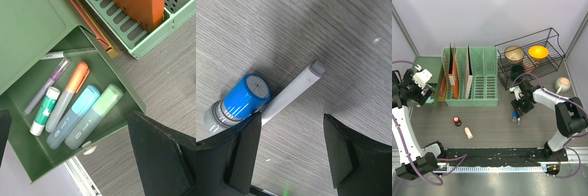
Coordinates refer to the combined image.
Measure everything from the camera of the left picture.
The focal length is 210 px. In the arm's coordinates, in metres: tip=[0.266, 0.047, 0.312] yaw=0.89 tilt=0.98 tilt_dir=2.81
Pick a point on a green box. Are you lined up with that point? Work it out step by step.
Green box: at (5, 21)
Spot straight below the gripper: (118, 105)
Offset right in the picture ≈ -0.134 m
Offset up in the picture ≈ 0.114 m
Picture right, in the arm's axes = (cos(yaw), sin(yaw)) = (cos(0.89), sin(0.89)) = (0.629, 0.777)
Picture up, in the arm's axes = (-sin(yaw), cos(yaw)) = (-0.777, 0.629)
Move = offset right * picture right + offset up * picture up = -0.134 * (0.629, 0.777) + 0.114 * (-0.777, 0.629) = (-0.173, -0.032) m
Target = tip + move = (0.266, 0.047) + (-0.173, -0.032) = (0.093, 0.015) m
Distance to move = sqrt((-0.173)^2 + (-0.032)^2) = 0.176 m
Lined up (within 0.02 m)? 0.176 >= 0.02, so no
